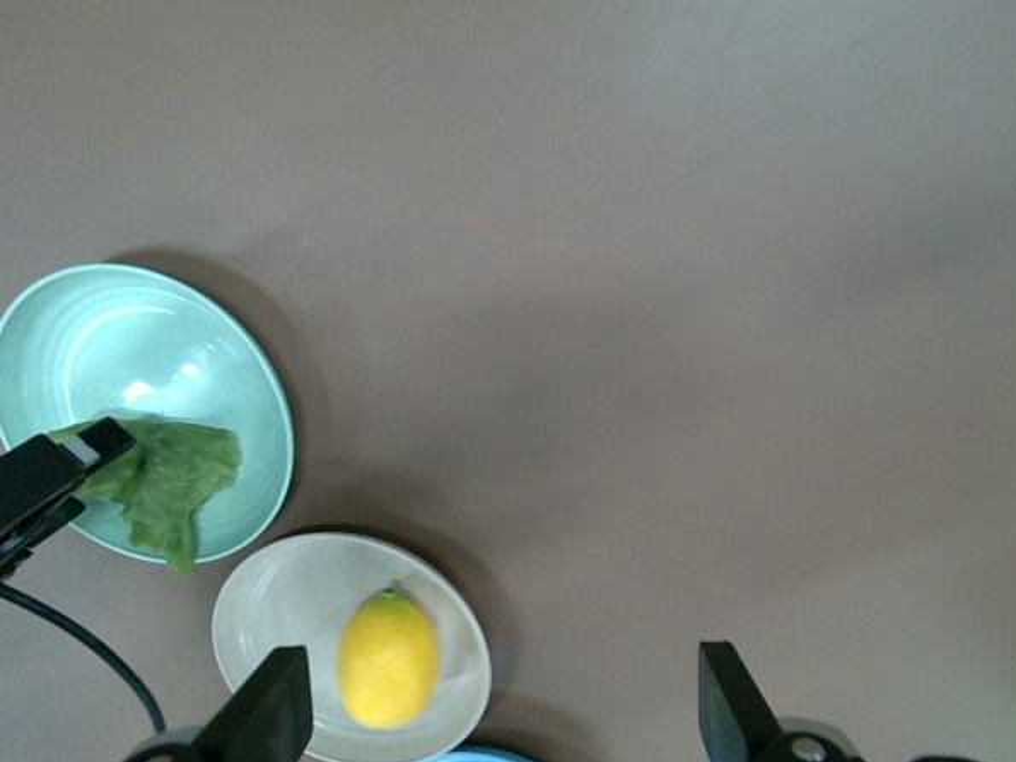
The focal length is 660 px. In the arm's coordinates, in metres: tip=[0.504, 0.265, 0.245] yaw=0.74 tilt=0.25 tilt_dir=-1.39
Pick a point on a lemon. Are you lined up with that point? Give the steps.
Lemon: at (388, 656)
Spot straight below the gripper: (582, 383)
Offset right in the picture ≈ -0.111 m
Offset up in the picture ≈ -0.154 m
Picture right, in the arm's axes = (cos(yaw), sin(yaw)) = (cos(0.74), sin(0.74)) = (0.738, 0.674)
Picture up, in the arm's axes = (-sin(yaw), cos(yaw)) = (-0.674, 0.738)
Move = offset right · picture right + offset up · picture up = -0.111 · (0.738, 0.674) + (-0.154) · (-0.674, 0.738) = (0.022, -0.188) m
New position = tip + move = (0.504, 0.265) + (0.022, -0.188) = (0.526, 0.077) m
Length of the move = √(0.022² + (-0.188)²) = 0.189 m
Lined up (within 0.02 m)? 0.189 ≥ 0.02, so no
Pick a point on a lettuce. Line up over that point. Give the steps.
Lettuce: at (168, 480)
Spot straight below the gripper: (582, 383)
Offset right in the picture ≈ -0.246 m
Offset up in the picture ≈ -0.053 m
Picture right, in the arm's axes = (cos(yaw), sin(yaw)) = (cos(0.74), sin(0.74)) = (0.738, 0.674)
Picture up, in the arm's axes = (-sin(yaw), cos(yaw)) = (-0.674, 0.738)
Move = offset right · picture right + offset up · picture up = -0.246 · (0.738, 0.674) + (-0.053) · (-0.674, 0.738) = (-0.146, -0.205) m
New position = tip + move = (0.504, 0.265) + (-0.146, -0.205) = (0.358, 0.060) m
Length of the move = √((-0.146)² + (-0.205)²) = 0.252 m
Lined up to begin with (within 0.02 m)? 0.252 ≥ 0.02, so no
